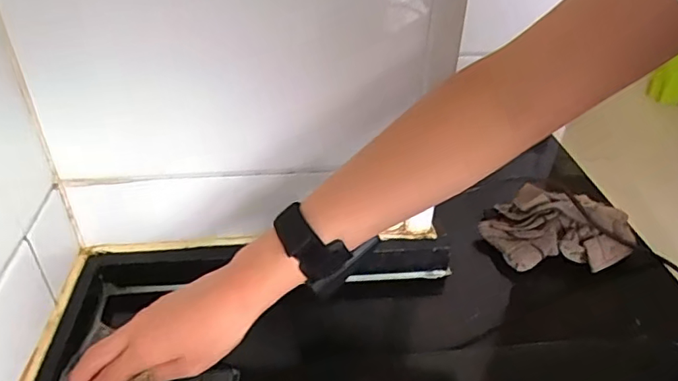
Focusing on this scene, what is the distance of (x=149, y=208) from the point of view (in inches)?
17.69

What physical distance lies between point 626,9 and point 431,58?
143 millimetres

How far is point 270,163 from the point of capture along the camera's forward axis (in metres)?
0.43

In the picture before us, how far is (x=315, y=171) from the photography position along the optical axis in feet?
1.45

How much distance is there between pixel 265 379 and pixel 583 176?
1.455ft

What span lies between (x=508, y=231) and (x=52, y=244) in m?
0.44

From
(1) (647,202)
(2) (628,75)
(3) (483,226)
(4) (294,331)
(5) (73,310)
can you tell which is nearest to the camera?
(2) (628,75)

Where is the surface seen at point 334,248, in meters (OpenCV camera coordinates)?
(-0.003, 0.040, 0.354)

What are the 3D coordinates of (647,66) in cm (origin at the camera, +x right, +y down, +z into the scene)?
(16.9, -6.8, 28.1)

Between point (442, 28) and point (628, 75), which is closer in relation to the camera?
point (628, 75)

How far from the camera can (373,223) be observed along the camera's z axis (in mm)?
356

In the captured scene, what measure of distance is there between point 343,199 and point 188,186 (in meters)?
0.16

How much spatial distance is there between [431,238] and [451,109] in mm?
183

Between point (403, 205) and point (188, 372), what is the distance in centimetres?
19.0

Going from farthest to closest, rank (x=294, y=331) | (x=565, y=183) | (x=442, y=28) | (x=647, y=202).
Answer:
(x=647, y=202) > (x=565, y=183) > (x=294, y=331) > (x=442, y=28)

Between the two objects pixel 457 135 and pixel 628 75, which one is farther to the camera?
pixel 457 135

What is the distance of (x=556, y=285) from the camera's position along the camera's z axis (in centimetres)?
52.5

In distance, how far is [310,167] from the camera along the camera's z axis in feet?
1.44

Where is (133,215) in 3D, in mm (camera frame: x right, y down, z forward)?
(-181, 22, 451)

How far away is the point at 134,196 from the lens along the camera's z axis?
1.443 feet

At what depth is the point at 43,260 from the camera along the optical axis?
1.511 feet

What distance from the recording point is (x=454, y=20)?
1.212ft

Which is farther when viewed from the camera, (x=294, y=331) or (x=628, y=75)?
(x=294, y=331)
